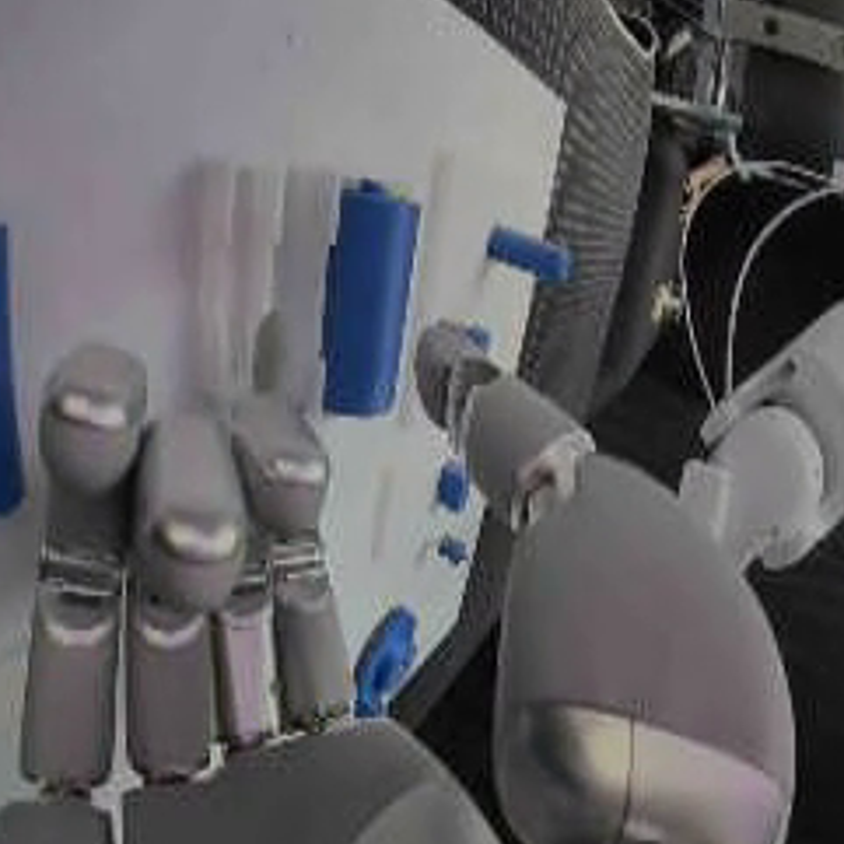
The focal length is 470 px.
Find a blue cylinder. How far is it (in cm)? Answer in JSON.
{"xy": [369, 281], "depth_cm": 14.0}
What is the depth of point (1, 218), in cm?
7.9
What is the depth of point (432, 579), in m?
0.349
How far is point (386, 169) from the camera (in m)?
0.162
